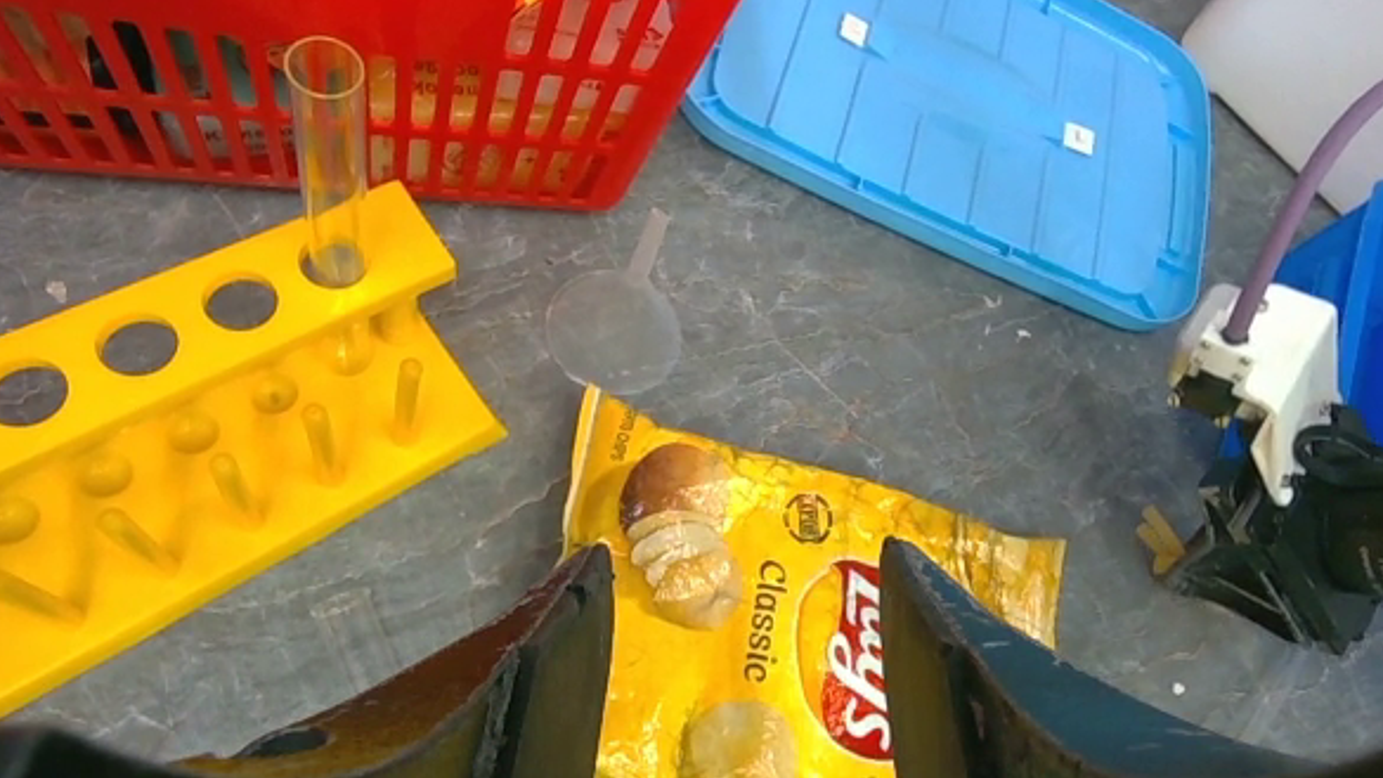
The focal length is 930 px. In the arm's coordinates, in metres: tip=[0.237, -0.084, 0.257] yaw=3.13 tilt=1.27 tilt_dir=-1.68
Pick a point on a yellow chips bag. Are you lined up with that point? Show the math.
Yellow chips bag: at (745, 729)
Where the gripper would land if it went straight down: (557, 725)
Gap right in the image: about 0.071 m
Gap up in the image: about -0.001 m
Image right, in the arm's axes = (cos(yaw), sin(yaw)) = (cos(3.13), sin(3.13)) = (-1.000, 0.012)
Image up, in the arm's axes = (-sin(yaw), cos(yaw)) = (-0.012, -1.000)
Move = gap right * image right + gap up * image up = 0.071 * (-1.000, 0.012) + (-0.001) * (-0.012, -1.000) = (-0.071, 0.002) m
New position = tip + move = (0.237, -0.084) + (-0.071, 0.002) = (0.166, -0.082) m
Distance to move = sqrt((-0.071)^2 + 0.002^2) = 0.071 m
Lined up (within 0.02 m)? 0.071 >= 0.02, so no
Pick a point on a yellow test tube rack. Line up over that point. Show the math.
Yellow test tube rack: at (171, 481)
Where the gripper would land if it went straight down: (557, 725)
Gap right in the image: about -0.150 m
Gap up in the image: about 0.080 m
Image right, in the arm's axes = (cos(yaw), sin(yaw)) = (cos(3.13), sin(3.13)) = (-1.000, 0.012)
Image up, in the arm's axes = (-sin(yaw), cos(yaw)) = (-0.012, -1.000)
Move = gap right * image right + gap up * image up = -0.150 * (-1.000, 0.012) + 0.080 * (-0.012, -1.000) = (0.149, -0.082) m
New position = tip + move = (0.237, -0.084) + (0.149, -0.082) = (0.386, -0.166) m
Distance to move = sqrt(0.149^2 + (-0.082)^2) = 0.170 m
Lined up before the move (within 0.02 m)? 0.170 >= 0.02, so no
